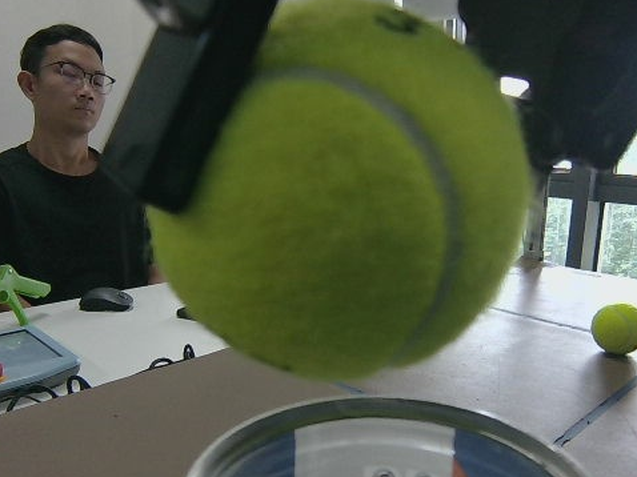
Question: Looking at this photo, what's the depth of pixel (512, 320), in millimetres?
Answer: 924 millimetres.

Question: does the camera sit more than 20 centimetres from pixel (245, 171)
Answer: No.

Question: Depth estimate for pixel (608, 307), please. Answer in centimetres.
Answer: 79.1 centimetres.

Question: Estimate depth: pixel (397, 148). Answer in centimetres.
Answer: 9.1 centimetres.

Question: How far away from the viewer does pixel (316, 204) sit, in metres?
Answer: 0.090 metres.

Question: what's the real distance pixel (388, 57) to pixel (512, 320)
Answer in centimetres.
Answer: 89.1 centimetres.

